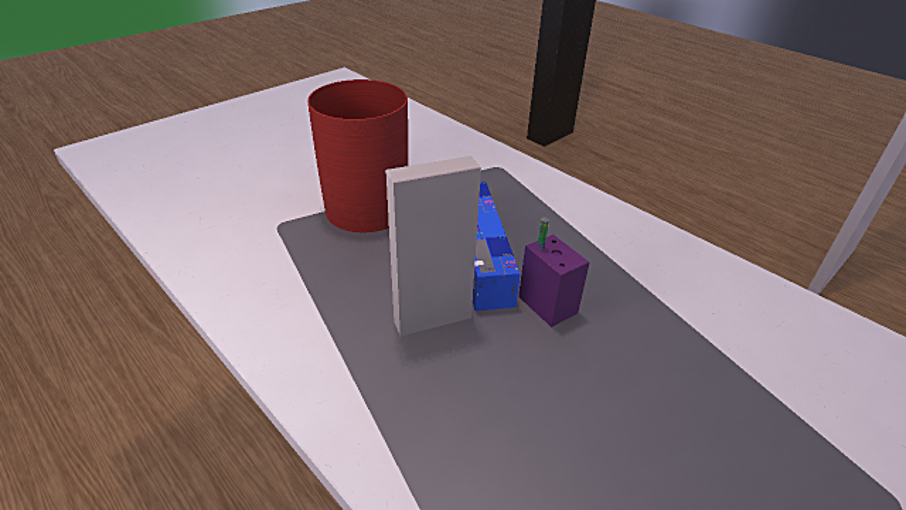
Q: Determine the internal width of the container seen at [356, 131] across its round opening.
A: 123 mm
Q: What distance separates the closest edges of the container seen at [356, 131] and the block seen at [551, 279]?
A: 215 mm
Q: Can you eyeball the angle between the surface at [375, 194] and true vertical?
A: 1 degree
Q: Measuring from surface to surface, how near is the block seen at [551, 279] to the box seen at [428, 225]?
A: 69 mm
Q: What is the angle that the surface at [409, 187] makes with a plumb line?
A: 1 degree
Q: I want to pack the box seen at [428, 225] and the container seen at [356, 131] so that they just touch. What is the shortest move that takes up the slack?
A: 175 mm
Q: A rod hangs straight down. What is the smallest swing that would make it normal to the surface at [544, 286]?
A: 90 degrees
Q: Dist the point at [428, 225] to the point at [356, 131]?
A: 204 mm
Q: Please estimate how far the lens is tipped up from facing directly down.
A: 51 degrees
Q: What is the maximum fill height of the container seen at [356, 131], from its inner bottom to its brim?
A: 162 mm
